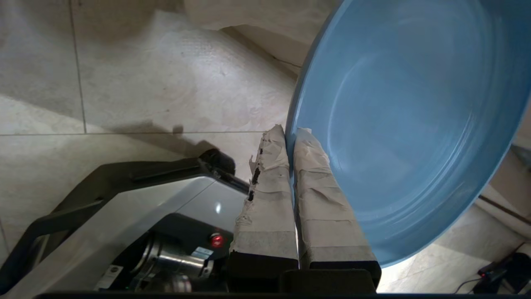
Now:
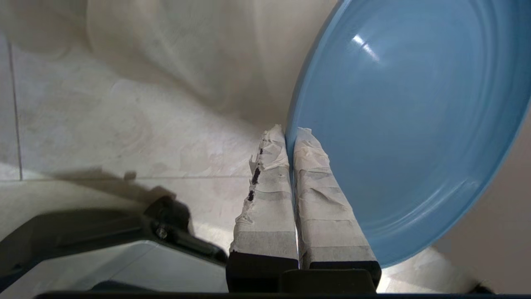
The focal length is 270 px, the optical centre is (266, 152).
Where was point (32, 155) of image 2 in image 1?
[93, 109]
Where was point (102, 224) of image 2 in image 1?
[163, 164]
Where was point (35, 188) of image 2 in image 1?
[96, 141]
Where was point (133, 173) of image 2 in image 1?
[181, 127]
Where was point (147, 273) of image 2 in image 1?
[206, 208]
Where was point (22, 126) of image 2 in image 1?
[83, 81]
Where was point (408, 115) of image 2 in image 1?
out of view
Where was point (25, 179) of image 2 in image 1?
[88, 133]
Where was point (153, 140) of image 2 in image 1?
[197, 94]
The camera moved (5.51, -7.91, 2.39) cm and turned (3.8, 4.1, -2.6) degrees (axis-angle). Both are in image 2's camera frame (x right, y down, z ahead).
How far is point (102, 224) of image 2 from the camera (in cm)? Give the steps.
In image 1: (163, 164)
Lens distortion: small
Without the rotation = (163, 164) rotated by (-3.8, -4.1, 2.6) degrees = (139, 177)
Shift in y = 177 - 224 = -47 px
Pixels from centre = 177 - 152 = 25 px
Depth = (focal length * move down - pixels from centre * move ahead) / shift = (270 * (-7.91) - 25 * 2.39) / (-47) = (-2135.7 - 59.75) / (-47) = -2195.45 / (-47) = 46.7 cm
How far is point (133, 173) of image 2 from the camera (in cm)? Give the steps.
In image 1: (181, 127)
Lens distortion: small
Without the rotation = (181, 127) rotated by (-3.8, -4.1, 2.6) degrees = (161, 140)
Shift in y = 140 - 173 = -33 px
Pixels from centre = 140 - 152 = -12 px
Depth = (focal length * move down - pixels from centre * move ahead) / shift = (270 * (-7.91) - (-12) * 2.39) / (-33) = (-2135.7 - (-28.68)) / (-33) = -2107.02 / (-33) = 63.8 cm
